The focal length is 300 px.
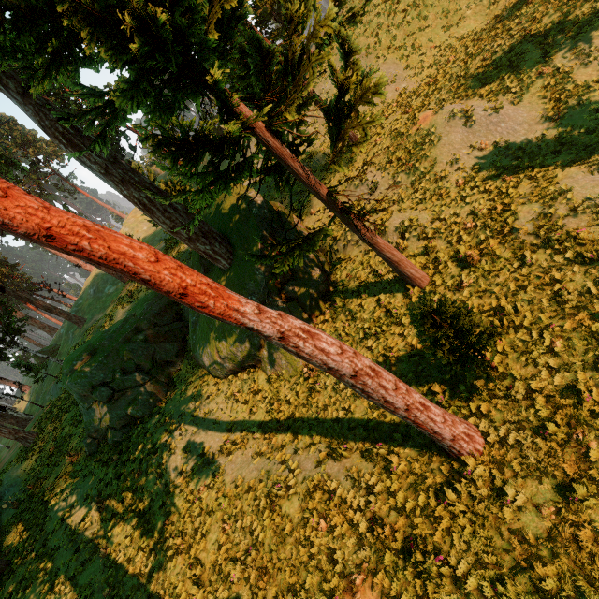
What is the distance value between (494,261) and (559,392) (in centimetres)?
516

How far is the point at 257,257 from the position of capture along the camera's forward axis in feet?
35.9

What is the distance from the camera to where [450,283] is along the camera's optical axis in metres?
11.4

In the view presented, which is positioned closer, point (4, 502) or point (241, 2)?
point (241, 2)

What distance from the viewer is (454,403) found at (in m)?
8.86

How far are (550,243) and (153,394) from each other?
19614 millimetres

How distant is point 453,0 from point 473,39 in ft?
15.2

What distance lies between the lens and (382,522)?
7.68 metres

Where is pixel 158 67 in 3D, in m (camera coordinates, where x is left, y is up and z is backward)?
(3.26, 5.36, -6.93)

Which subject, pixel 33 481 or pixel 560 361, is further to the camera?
pixel 33 481

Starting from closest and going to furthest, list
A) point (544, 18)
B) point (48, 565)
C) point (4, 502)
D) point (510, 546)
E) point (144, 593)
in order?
point (510, 546)
point (144, 593)
point (48, 565)
point (544, 18)
point (4, 502)

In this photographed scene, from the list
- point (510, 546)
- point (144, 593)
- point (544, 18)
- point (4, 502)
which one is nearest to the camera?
point (510, 546)

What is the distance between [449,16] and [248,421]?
31.1m

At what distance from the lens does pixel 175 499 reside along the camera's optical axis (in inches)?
491

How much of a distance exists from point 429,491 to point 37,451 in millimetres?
26825

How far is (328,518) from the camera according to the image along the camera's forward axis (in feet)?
27.8

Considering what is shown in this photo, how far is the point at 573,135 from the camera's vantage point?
40.7 ft

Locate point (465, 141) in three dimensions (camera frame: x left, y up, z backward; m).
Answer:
(-8.19, 7.78, -14.77)

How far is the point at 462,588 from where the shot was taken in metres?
5.77

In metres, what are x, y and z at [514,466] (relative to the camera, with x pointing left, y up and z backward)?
(-4.91, -3.82, -6.85)

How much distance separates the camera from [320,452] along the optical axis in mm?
10508

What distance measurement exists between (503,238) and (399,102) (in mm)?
16606

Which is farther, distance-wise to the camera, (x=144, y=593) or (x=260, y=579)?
(x=144, y=593)
